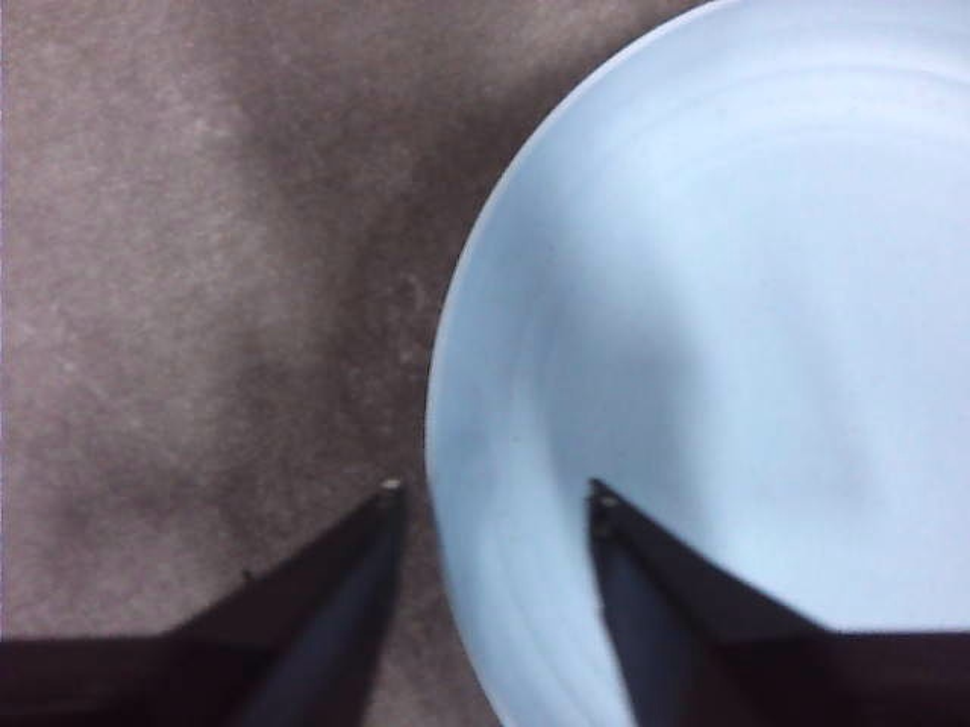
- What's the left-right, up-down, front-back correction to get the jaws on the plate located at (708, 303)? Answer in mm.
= right by 50 / up by 28 / forward by 42
